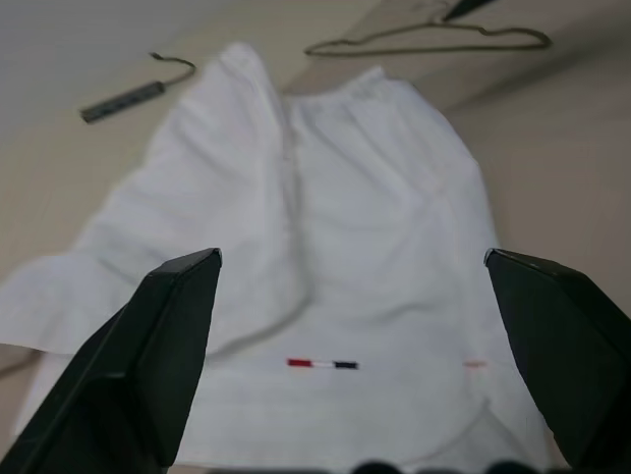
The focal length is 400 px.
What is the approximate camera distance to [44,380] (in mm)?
221

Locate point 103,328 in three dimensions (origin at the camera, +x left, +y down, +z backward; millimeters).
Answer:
(36, 16, -68)

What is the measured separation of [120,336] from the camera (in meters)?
0.064

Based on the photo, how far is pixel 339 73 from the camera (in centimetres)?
45.7

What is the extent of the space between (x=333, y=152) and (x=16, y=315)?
0.798ft

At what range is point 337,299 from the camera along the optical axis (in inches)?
8.64

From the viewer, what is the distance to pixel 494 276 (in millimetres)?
101

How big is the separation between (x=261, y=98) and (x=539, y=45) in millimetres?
285

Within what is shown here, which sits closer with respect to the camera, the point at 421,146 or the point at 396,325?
the point at 396,325

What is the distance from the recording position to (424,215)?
247mm

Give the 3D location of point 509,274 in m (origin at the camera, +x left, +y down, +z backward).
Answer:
(-0.046, 0.009, -0.094)

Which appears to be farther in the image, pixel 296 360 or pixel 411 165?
pixel 411 165

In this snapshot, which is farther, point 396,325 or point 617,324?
point 396,325

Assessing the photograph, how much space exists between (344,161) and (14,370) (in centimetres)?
25.3

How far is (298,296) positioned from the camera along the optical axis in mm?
226

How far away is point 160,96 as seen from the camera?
0.547 m

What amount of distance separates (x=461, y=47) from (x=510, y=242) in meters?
0.298

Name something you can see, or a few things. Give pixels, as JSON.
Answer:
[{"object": "wire hanger", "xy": [428, 36]}]
